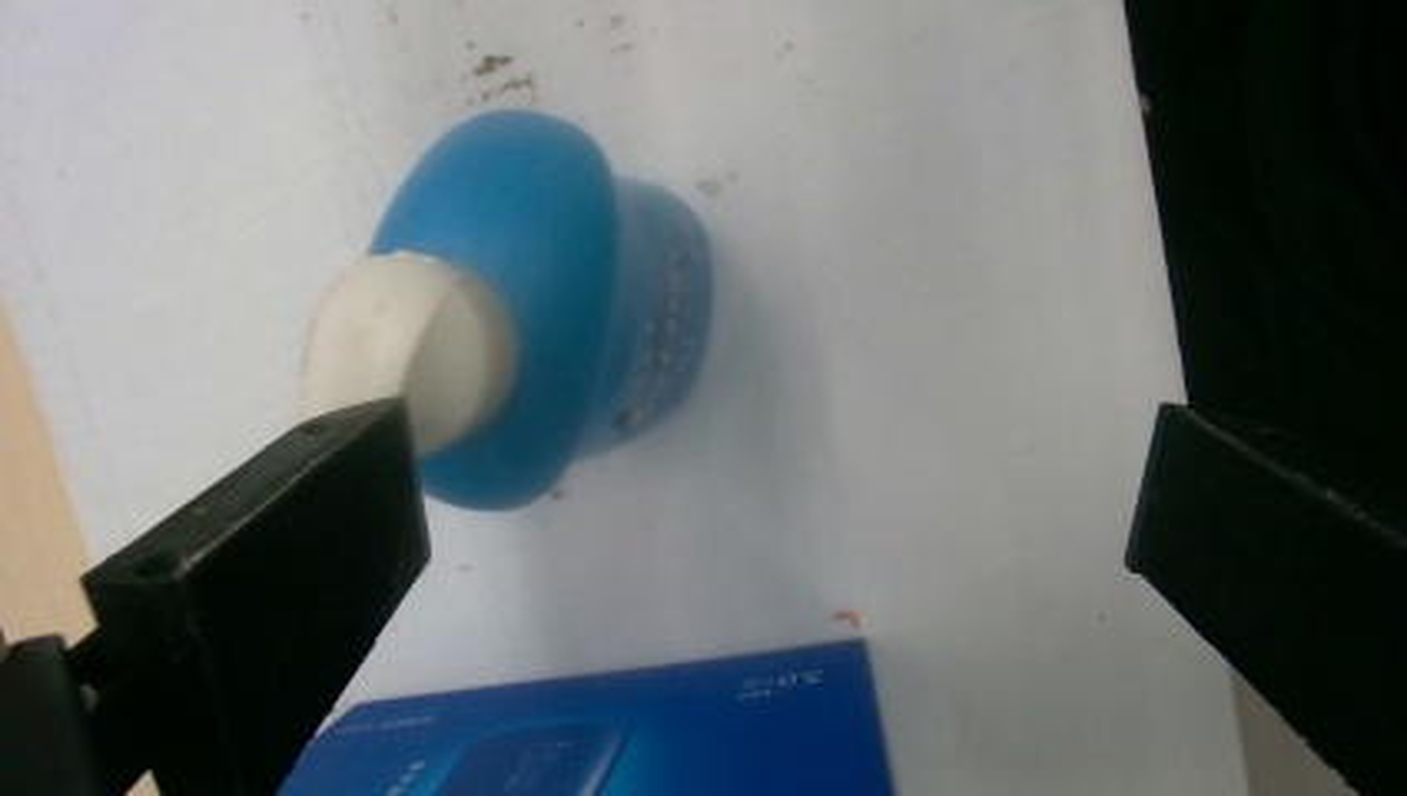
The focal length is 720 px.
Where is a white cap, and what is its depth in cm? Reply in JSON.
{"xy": [413, 339], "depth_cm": 10.8}
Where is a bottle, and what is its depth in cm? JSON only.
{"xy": [516, 313], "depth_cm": 12.8}
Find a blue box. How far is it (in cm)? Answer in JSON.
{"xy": [744, 724], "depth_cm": 25.7}
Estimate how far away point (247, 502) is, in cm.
6.6
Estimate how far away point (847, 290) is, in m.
0.288
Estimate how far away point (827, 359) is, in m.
0.292
